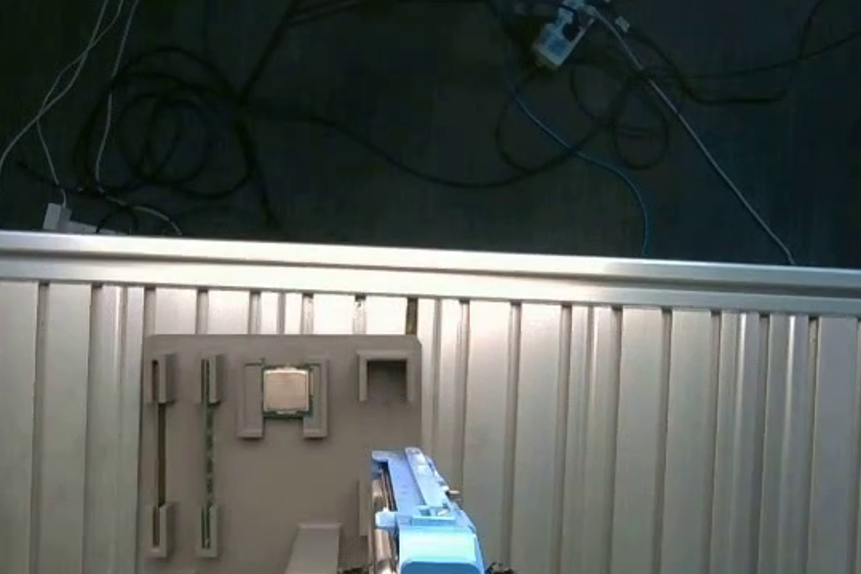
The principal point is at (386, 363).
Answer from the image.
where is the processor chip relative to the camera? answer as x, y, z in cm, using x right, y down, z forward.
(-7.0, 2.2, 46.0)
